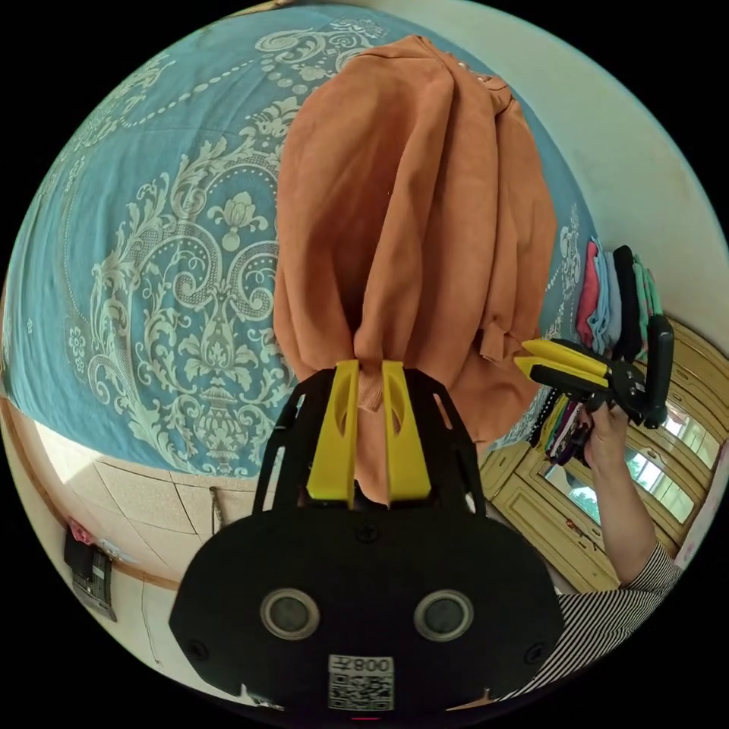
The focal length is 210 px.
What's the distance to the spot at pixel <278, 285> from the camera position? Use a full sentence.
Along the camera's viewing axis, the spot at pixel <278, 285> is 26.0 cm out.
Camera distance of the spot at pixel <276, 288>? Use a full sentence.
In camera coordinates, the spot at pixel <276, 288> has a depth of 26.3 cm.
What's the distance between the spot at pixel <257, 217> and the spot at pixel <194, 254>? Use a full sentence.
The actual distance between the spot at pixel <257, 217> and the spot at pixel <194, 254> is close to 10.1 cm.
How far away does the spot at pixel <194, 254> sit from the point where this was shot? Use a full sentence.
From the lens, the spot at pixel <194, 254> is about 20.6 cm away.
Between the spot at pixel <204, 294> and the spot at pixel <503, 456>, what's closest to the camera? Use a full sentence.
Comparing the spot at pixel <204, 294> with the spot at pixel <503, 456>, the nearer to the camera is the spot at pixel <204, 294>.
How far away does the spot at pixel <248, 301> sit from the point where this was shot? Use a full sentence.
The photo places the spot at pixel <248, 301> at a depth of 26.2 cm.
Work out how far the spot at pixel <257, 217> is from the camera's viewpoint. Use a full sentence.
The spot at pixel <257, 217> has a depth from the camera of 22.1 cm.
